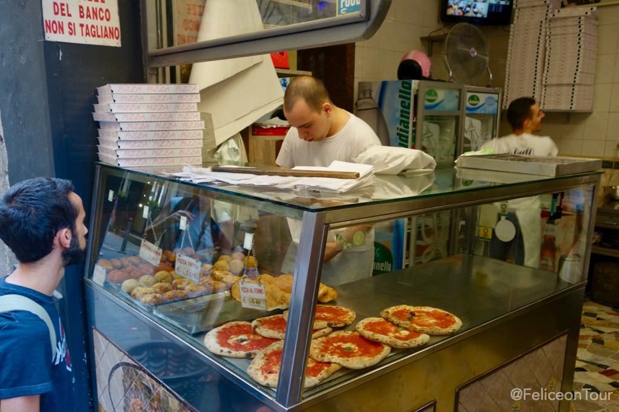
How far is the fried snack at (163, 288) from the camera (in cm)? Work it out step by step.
Edge pixels: (152, 287), (172, 287)
Real span ≈ 7.5 cm
Span in pixels = 172 - 152 = 20 px
Focal length ≈ 510 px
Depth = focal length × real span / span in pixels = 510 × 7.5 / 20 = 191.2 cm
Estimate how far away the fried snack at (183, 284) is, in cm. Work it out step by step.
Edge pixels: (172, 281), (193, 282)
Real span ≈ 7.6 cm
Span in pixels = √((193 - 172)² + (282 - 281)²) = 21 px
Depth = focal length × real span / span in pixels = 510 × 7.6 / 21 = 184.6 cm
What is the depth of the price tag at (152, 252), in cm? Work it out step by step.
Edge pixels: (139, 247), (161, 259)
Real span ≈ 9.7 cm
Span in pixels = √((161 - 139)² + (259 - 247)²) = 25 px
Depth = focal length × real span / span in pixels = 510 × 9.7 / 25 = 197.9 cm
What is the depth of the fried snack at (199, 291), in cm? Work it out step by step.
Edge pixels: (186, 292), (208, 288)
Real span ≈ 8.1 cm
Span in pixels = √((208 - 186)² + (292 - 288)²) = 22 px
Depth = focal length × real span / span in pixels = 510 × 8.1 / 22 = 187.8 cm
